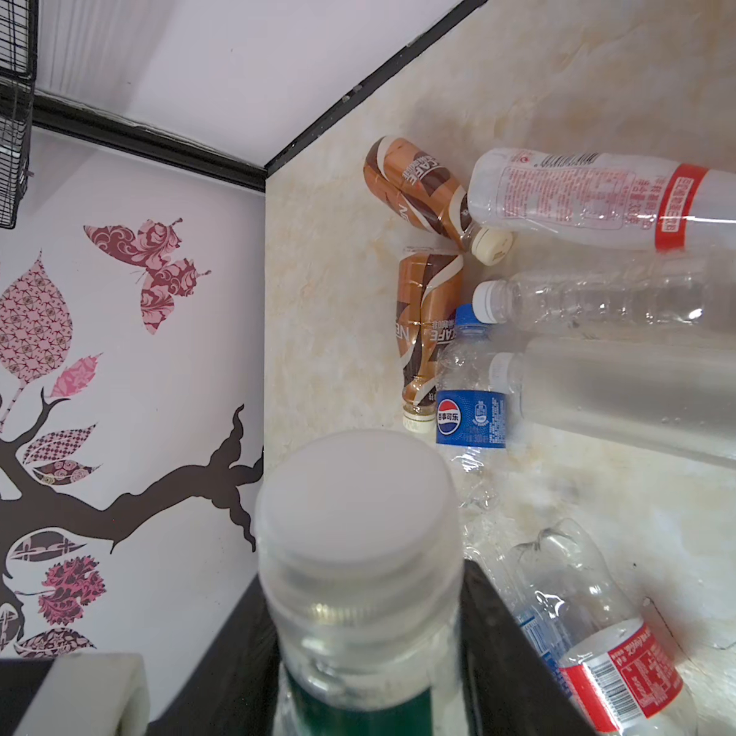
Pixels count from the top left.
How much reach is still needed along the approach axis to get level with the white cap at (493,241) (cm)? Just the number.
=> 27.8
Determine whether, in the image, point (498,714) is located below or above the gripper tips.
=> below
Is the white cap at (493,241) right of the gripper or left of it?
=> right
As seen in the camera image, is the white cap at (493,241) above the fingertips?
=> yes
